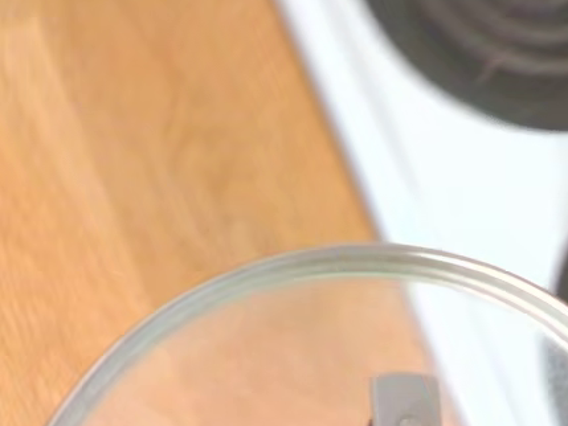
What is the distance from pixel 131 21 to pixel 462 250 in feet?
0.58

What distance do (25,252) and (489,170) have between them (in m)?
0.22

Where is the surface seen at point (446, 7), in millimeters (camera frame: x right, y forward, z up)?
(79, 395, 100)

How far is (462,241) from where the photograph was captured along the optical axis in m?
0.37

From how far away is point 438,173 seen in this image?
1.226 ft

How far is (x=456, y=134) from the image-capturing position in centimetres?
38.3

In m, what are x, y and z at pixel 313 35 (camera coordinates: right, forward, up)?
(0.013, 0.361, 0.079)

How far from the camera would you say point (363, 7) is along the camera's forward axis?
38.2 cm

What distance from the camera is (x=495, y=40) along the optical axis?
39.9cm

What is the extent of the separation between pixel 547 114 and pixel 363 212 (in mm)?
126

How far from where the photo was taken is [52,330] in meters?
0.28

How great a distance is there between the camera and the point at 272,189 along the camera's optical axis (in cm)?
32.3

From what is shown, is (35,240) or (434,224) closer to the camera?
(35,240)

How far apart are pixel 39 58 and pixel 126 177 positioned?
58 millimetres

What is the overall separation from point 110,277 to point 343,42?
0.16 m

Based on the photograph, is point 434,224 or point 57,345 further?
point 434,224

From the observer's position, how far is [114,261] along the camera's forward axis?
0.30m

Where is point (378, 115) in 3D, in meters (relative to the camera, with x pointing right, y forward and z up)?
(0.043, 0.366, 0.044)

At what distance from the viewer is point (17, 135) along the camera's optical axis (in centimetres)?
30.0

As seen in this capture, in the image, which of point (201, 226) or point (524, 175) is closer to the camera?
point (201, 226)
